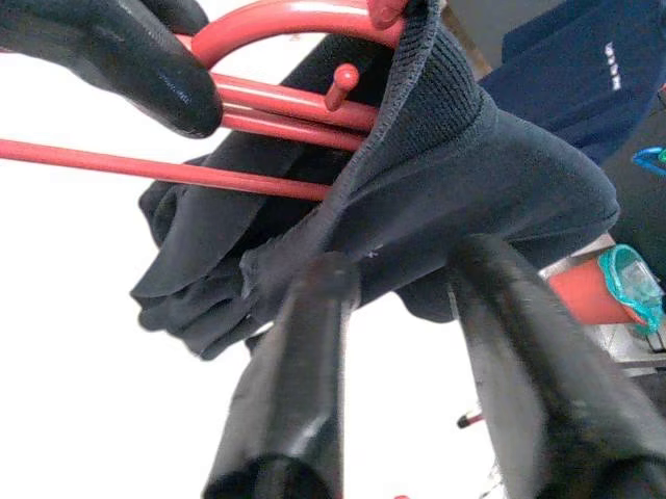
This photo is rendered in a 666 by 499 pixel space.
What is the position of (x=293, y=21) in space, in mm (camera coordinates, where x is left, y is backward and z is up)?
(10, -109, 58)

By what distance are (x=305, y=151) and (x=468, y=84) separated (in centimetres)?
8.5

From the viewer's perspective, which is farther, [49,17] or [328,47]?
[328,47]

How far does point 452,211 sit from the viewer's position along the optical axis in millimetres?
170

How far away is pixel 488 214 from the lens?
17.1 cm

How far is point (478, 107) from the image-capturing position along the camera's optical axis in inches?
4.50

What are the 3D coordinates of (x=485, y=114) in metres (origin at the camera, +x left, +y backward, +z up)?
(-0.043, -0.117, 0.036)

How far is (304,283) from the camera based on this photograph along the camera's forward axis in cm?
8.5

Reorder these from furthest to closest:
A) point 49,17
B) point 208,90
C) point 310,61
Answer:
1. point 310,61
2. point 208,90
3. point 49,17

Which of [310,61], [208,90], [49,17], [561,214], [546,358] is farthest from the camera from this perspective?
[561,214]

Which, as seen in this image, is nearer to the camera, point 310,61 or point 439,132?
point 439,132

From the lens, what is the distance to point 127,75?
0.348 feet

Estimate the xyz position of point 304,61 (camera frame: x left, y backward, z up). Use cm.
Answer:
(1.0, -14.4, 6.3)

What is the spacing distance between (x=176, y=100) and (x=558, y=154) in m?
0.13

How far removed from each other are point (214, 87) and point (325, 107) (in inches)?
1.35

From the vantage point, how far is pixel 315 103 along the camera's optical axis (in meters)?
0.13

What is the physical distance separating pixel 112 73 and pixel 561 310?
4.43 inches

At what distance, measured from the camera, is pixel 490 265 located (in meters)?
0.08

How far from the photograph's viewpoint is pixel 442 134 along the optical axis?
0.12 m

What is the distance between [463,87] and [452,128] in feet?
0.05

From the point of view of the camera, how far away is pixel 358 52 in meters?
0.13

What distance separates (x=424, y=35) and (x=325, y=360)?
72 mm

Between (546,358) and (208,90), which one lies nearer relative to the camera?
(546,358)
